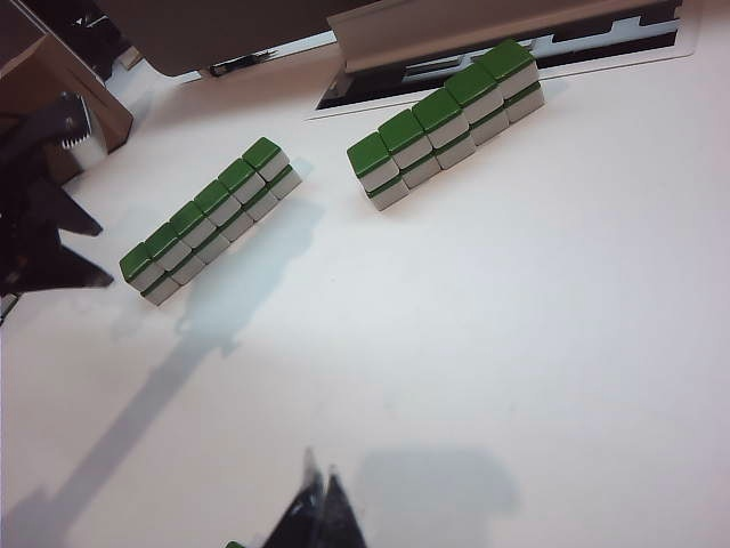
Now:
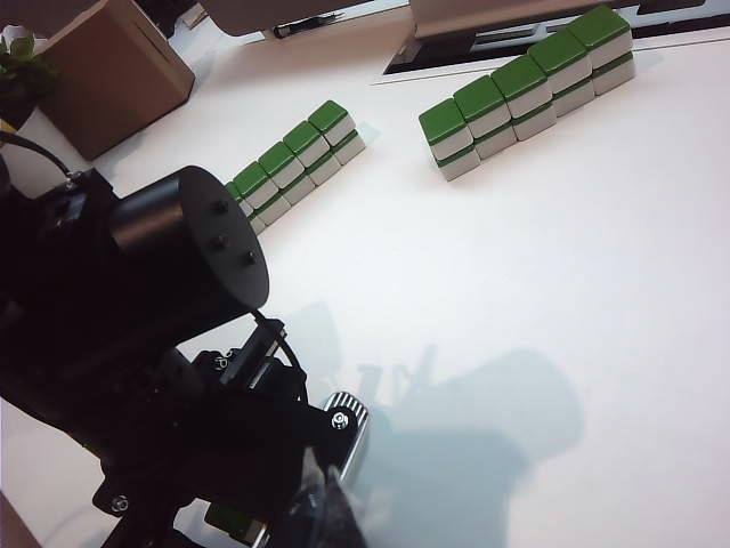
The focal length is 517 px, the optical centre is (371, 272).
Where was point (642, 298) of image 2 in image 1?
[559, 313]
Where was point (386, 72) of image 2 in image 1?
[318, 107]
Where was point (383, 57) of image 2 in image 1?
[316, 93]
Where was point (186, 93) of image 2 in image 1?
[124, 135]
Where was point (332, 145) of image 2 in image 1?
[268, 181]
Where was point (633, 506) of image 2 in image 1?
[559, 516]
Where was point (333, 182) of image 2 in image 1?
[271, 217]
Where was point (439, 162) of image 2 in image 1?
[369, 193]
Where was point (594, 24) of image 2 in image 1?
[502, 57]
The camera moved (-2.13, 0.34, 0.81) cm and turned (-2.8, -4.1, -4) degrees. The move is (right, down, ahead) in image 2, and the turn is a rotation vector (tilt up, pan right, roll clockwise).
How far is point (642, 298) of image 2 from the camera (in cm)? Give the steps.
Same point in image 1: (559, 313)
Lens distortion: small
Corrected for the turn = (559, 313) rotated by (2.8, 4.1, 4) degrees = (599, 303)
Parallax in x = 599 - 642 = -43 px
Pixels from centre = 599 - 371 = 228 px
Depth = (focal length · move right - pixels from centre · move ahead) / parallax = (517 · (-2.13) - 228 · 0.81) / (-43) = (-1101.21 - 184.68) / (-43) = -1285.89 / (-43) = 29.9 cm
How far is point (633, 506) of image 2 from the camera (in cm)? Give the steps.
Same point in image 1: (559, 516)
Lens distortion: small
Corrected for the turn = (559, 516) rotated by (2.8, 4.1, 4) degrees = (580, 506)
Parallax in x = 580 - 633 = -53 px
Pixels from centre = 580 - 371 = 209 px
Depth = (focal length · move right - pixels from centre · move ahead) / parallax = (517 · (-2.13) - 209 · 0.81) / (-53) = (-1101.21 - 169.29) / (-53) = -1270.5 / (-53) = 24.0 cm
